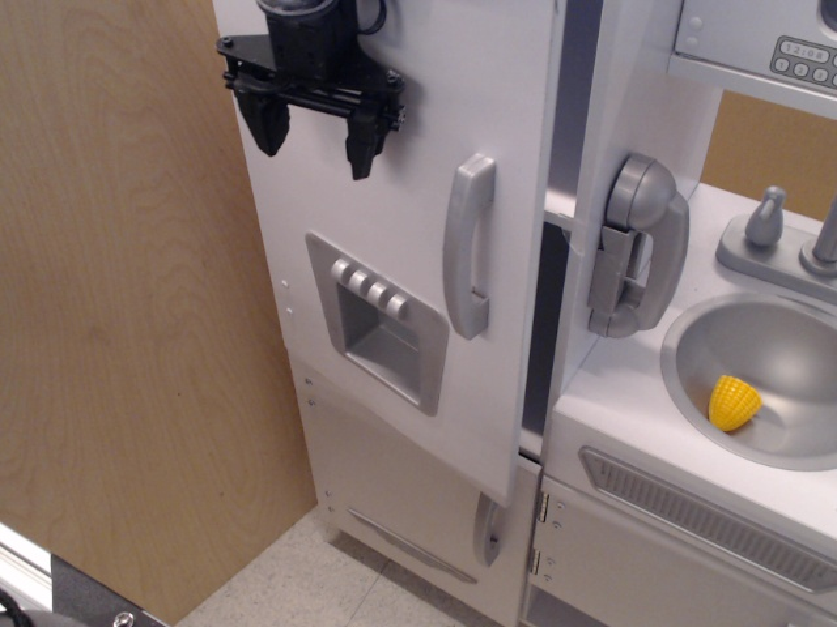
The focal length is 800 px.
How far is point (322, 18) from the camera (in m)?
0.377
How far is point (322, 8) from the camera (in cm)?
36.6
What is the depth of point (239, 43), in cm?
42.0
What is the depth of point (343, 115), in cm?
42.8
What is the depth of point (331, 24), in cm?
38.9
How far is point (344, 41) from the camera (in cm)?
41.3
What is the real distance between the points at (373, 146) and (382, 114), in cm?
1.9
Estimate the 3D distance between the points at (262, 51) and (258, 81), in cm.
1.8
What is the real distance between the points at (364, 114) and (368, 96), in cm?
1.0
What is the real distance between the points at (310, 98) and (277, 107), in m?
0.036
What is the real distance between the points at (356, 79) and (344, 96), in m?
0.021
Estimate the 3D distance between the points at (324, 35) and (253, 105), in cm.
6.7
